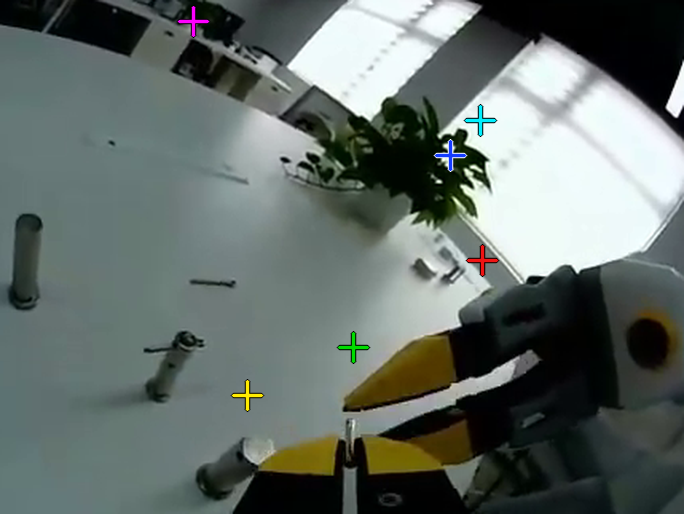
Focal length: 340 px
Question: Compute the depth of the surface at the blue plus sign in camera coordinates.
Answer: about 0.84 m

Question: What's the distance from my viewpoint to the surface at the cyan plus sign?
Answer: about 2.43 m

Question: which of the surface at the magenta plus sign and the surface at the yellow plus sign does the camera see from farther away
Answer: the surface at the magenta plus sign

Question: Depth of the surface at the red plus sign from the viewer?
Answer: about 2.32 m

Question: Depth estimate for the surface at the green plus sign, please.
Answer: about 0.40 m

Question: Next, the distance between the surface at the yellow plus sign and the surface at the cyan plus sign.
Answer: about 2.78 m

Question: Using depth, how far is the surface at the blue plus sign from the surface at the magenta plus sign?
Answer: about 2.97 m

